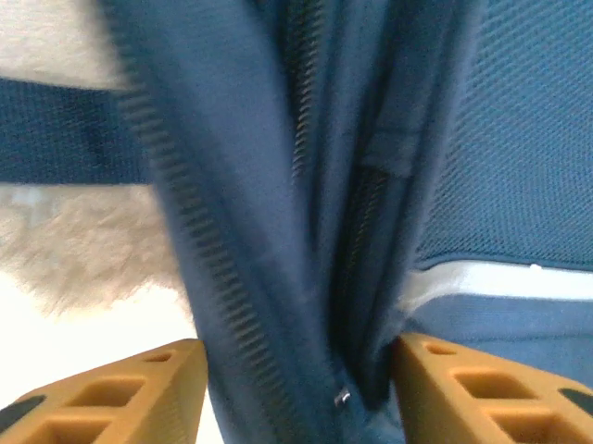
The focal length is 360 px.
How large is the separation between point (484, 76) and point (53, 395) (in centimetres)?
12.0

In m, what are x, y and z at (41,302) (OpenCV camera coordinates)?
(-0.068, 0.022, 0.097)

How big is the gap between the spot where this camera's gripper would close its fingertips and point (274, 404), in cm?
1.7

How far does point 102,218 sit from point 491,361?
0.331 feet

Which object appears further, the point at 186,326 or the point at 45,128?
the point at 186,326

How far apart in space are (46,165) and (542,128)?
0.449ft

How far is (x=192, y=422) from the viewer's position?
0.261ft

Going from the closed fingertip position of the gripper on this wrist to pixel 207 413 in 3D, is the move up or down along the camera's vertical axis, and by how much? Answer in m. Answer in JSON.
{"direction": "down", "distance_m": 0.037}

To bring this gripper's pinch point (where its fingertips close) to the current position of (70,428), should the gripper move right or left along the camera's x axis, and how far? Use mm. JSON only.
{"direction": "left", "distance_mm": 38}

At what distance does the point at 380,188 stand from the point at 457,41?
1.50 inches

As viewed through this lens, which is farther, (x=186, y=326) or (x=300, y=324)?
(x=186, y=326)

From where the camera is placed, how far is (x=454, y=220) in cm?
10.4

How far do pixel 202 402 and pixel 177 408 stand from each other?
0.02m

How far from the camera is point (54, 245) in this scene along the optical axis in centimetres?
9.5

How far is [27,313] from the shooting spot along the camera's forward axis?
0.10 m

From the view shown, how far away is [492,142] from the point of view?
10.1cm

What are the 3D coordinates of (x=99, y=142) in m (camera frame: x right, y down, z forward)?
(-0.050, -0.020, 0.093)

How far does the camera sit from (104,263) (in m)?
0.10

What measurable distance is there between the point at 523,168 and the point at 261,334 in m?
0.09

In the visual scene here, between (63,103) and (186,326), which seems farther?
(186,326)

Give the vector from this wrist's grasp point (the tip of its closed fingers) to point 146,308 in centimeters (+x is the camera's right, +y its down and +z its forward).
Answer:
(-4.6, -0.7, 1.7)

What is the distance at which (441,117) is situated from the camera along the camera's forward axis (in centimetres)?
8.4

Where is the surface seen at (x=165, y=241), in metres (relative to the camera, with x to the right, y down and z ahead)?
(-0.038, 0.007, 0.109)

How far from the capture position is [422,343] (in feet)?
0.27

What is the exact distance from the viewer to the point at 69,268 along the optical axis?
0.10 metres
